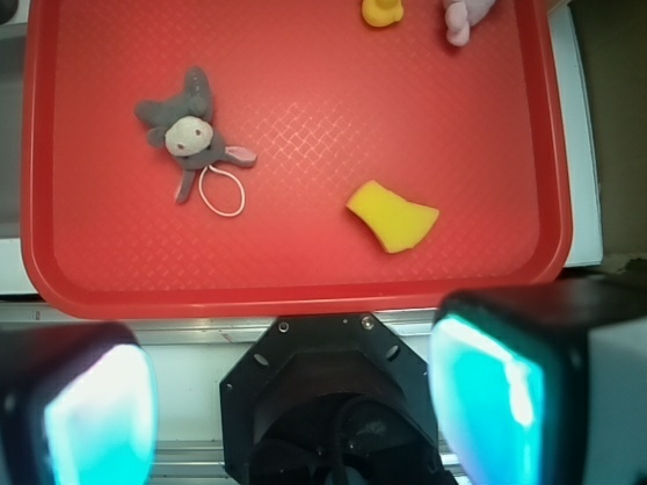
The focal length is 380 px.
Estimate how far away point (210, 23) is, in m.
0.289
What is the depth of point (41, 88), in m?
0.274
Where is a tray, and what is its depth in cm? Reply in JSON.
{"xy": [281, 102], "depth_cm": 28.7}
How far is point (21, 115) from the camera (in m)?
0.268
